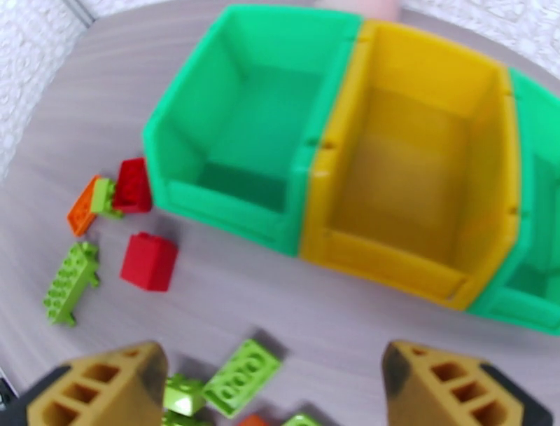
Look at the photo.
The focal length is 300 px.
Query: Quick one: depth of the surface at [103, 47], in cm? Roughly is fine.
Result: approximately 37 cm
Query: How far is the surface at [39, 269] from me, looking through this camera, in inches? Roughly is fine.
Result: approximately 11 in
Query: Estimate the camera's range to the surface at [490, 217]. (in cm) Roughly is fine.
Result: approximately 14 cm
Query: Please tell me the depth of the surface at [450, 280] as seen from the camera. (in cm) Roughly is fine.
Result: approximately 15 cm
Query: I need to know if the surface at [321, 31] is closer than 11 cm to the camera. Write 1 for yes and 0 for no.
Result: 0
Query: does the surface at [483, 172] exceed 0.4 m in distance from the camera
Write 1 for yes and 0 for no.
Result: 0
